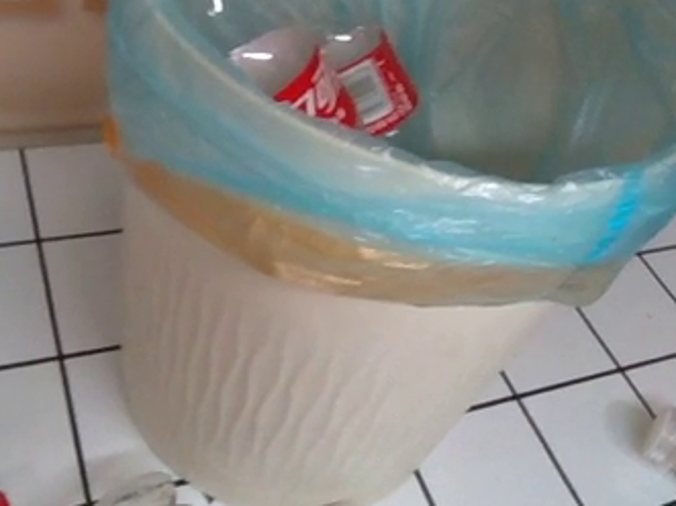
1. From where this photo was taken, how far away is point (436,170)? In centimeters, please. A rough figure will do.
Around 26 cm.
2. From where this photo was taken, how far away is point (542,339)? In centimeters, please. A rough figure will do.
Around 64 cm.
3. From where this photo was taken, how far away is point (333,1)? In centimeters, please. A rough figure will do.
Around 47 cm.
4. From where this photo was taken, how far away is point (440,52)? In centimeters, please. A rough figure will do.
Around 49 cm.
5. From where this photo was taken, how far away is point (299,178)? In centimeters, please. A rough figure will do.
Around 27 cm.
